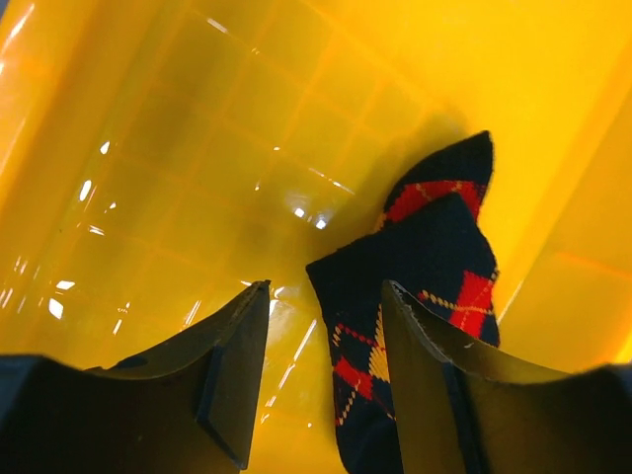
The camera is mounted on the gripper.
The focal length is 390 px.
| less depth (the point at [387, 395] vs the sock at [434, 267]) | The sock at [434, 267]. |
